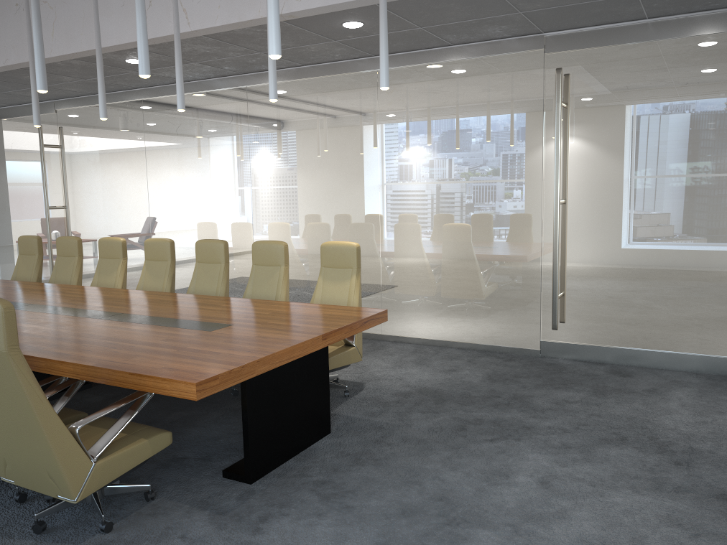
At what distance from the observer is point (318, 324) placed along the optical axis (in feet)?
15.9

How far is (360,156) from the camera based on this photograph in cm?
795

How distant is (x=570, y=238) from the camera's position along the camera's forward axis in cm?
690

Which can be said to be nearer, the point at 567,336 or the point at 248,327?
the point at 248,327

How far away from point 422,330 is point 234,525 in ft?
14.7

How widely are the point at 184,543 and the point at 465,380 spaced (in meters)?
3.50

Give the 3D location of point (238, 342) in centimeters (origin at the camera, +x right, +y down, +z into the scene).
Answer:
(-85, 47, 432)

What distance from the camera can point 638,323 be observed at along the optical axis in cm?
667

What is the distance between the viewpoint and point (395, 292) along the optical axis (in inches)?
313

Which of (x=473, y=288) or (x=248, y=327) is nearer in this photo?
(x=248, y=327)

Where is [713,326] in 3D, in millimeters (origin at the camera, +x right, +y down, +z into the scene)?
(3479, 535, 6333)

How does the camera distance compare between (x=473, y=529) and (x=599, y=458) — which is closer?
(x=473, y=529)

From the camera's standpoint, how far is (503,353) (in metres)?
7.35

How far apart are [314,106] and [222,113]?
1531mm

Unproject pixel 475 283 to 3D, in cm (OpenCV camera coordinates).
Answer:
(130, 13, 744)

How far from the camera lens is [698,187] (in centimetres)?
625

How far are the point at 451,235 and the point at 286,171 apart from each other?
8.09 ft

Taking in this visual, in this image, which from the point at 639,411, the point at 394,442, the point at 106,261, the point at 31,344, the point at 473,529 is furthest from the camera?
the point at 106,261

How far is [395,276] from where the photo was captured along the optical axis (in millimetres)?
7928

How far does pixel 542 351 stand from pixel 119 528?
493 centimetres

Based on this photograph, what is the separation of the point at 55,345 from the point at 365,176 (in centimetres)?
453

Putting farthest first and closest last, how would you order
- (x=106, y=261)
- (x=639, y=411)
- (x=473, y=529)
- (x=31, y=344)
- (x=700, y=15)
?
(x=106, y=261) > (x=700, y=15) > (x=639, y=411) > (x=31, y=344) > (x=473, y=529)

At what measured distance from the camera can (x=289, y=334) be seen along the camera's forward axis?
4508mm
